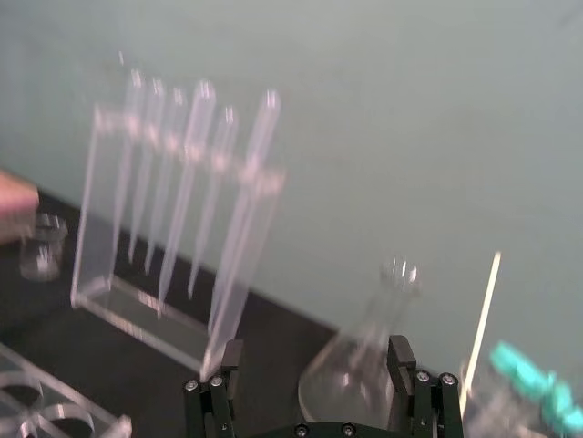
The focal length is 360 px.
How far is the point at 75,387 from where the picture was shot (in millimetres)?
267

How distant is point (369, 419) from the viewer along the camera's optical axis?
0.291 meters

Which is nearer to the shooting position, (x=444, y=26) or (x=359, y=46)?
(x=444, y=26)

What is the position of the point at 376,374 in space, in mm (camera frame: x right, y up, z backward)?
(65, -120, -287)

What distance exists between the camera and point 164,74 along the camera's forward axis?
0.716 meters

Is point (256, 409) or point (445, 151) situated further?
point (445, 151)

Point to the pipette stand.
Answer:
(174,210)

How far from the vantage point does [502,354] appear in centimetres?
29.2

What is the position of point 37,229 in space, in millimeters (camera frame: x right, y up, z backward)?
(-266, -5, -367)

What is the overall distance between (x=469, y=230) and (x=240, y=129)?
453 millimetres

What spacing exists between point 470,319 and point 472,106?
365mm

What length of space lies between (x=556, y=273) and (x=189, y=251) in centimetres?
66.4

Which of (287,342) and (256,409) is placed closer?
(256,409)

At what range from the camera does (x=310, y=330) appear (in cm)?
42.0

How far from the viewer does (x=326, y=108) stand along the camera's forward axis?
2.078ft

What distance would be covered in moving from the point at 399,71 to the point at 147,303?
50.8 cm

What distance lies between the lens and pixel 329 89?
0.624 m

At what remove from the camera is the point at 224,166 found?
27.1cm

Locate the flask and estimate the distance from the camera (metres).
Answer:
(360, 370), 0.287 metres
